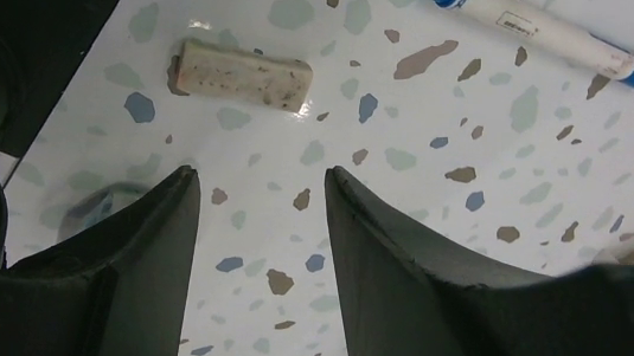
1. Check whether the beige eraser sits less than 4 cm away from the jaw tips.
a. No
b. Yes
a
